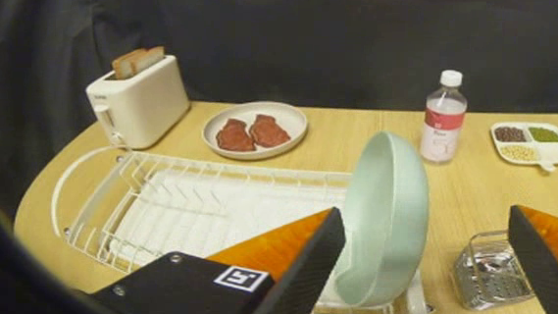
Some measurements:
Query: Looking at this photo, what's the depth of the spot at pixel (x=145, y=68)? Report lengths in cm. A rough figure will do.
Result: 60
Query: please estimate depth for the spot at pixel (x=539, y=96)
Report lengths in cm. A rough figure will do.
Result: 56
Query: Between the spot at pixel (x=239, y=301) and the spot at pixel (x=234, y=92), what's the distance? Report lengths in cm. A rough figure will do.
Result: 82
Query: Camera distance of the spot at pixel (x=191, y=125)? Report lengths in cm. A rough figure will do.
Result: 69
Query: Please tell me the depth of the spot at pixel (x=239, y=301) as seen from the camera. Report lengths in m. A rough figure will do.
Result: 0.08
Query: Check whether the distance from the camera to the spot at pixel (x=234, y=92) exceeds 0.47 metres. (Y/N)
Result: Y
